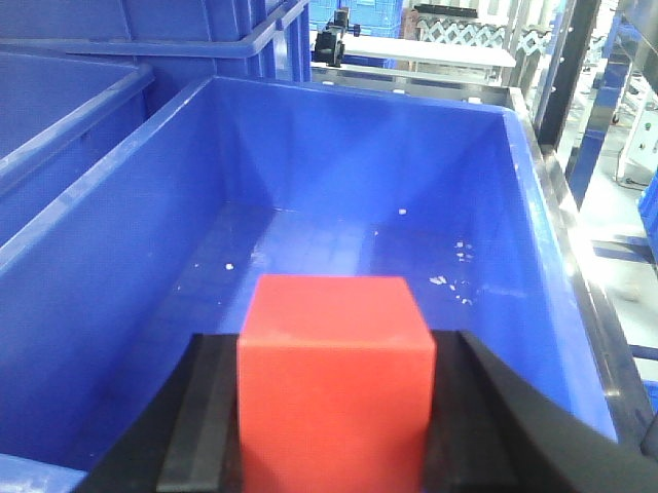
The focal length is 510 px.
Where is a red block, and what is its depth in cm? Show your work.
Position in the image: (336, 349)
Endpoints: (239, 384), (432, 384)
Span in pixels = 432 - 239 = 193 px
Actual span: about 3.3 cm
Depth = focal length * actual span / span in pixels = 510 * 3.3 / 193 = 8.7 cm
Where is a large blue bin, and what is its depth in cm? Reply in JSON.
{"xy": [222, 194], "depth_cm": 64.1}
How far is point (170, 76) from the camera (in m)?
0.597
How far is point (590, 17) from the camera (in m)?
0.807
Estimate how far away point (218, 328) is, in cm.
48.8
